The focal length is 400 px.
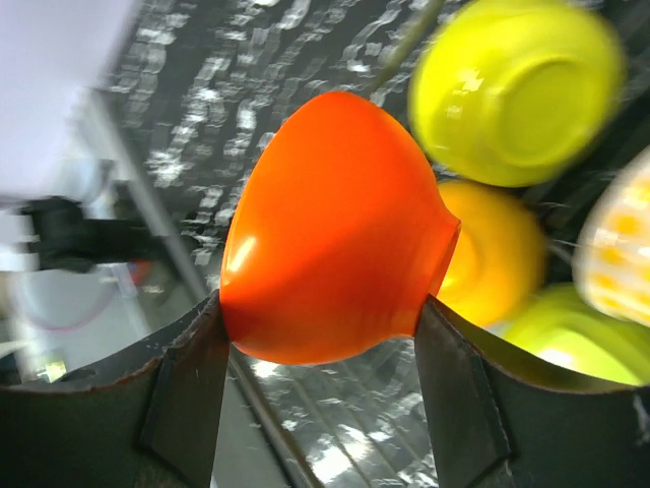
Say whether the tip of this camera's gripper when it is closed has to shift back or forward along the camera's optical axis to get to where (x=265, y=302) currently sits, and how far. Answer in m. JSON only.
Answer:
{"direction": "back", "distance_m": 0.032}

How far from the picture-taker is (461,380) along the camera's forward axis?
0.091m

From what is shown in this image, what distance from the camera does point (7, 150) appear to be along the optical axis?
69.2 centimetres

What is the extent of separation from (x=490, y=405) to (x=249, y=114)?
43.7 centimetres

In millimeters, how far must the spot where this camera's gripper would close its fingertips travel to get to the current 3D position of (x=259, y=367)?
333

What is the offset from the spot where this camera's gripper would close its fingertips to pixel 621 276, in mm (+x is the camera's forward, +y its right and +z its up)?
(30, 135, 7)

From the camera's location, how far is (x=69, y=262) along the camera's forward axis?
47.9 centimetres

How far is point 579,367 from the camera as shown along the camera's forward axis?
214 mm

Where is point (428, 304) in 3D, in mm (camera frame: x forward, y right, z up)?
(128, 32, -18)

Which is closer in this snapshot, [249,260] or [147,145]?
[249,260]

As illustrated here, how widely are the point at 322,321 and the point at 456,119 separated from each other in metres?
0.153

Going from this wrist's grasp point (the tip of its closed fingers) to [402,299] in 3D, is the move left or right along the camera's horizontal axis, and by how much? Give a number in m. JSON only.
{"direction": "right", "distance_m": 0.025}

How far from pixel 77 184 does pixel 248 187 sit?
0.725 m

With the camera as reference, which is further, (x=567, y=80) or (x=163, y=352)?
(x=567, y=80)

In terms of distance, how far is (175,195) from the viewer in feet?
1.759

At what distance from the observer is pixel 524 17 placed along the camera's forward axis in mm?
196

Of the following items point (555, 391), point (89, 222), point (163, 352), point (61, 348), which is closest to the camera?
point (555, 391)

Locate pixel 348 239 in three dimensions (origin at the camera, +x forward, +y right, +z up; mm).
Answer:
(116, 6, 3)

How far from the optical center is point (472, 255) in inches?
9.46

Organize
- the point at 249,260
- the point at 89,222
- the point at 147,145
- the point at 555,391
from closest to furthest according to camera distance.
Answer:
the point at 555,391
the point at 249,260
the point at 89,222
the point at 147,145

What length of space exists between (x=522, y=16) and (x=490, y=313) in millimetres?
168

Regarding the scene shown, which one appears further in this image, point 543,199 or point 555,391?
point 543,199

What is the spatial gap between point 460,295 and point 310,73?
0.276m

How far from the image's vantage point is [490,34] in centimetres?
20.1

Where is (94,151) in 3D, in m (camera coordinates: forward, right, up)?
(0.659, -0.391, 0.161)

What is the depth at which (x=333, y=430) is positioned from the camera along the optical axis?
0.394m
